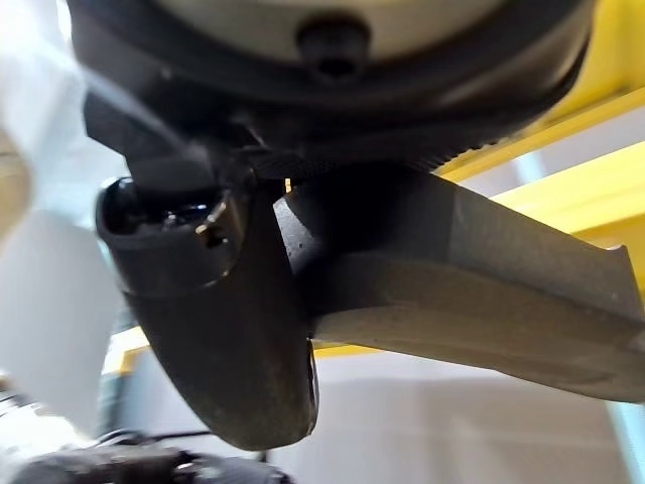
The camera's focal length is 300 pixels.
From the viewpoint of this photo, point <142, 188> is 5.8 cm away.
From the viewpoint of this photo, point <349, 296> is 7.8 cm away.
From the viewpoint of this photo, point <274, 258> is 6.7 cm away.
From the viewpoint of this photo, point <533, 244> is 8.6 cm away.
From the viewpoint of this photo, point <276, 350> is 7.2 cm away.
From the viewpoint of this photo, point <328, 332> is 8.4 cm away.
